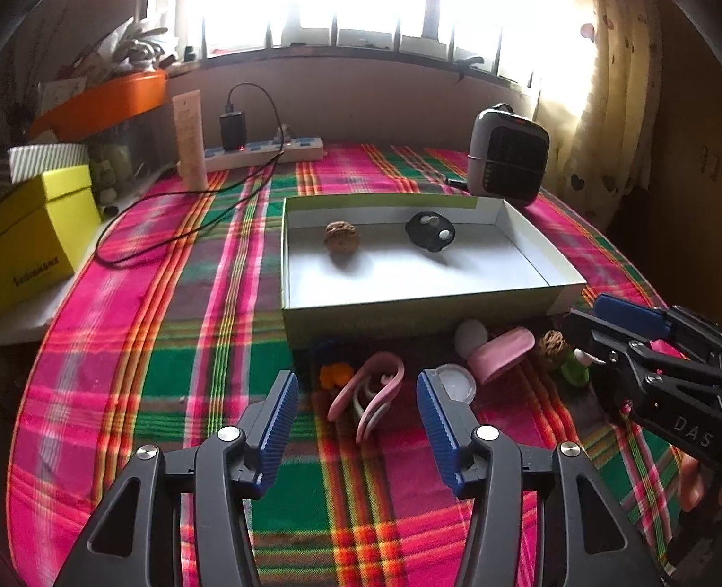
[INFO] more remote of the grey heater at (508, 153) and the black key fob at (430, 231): the grey heater
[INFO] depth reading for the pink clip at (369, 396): 14.3cm
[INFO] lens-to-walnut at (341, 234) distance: 23.7cm
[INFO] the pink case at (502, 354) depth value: 15.7cm
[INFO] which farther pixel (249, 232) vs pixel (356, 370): pixel (249, 232)
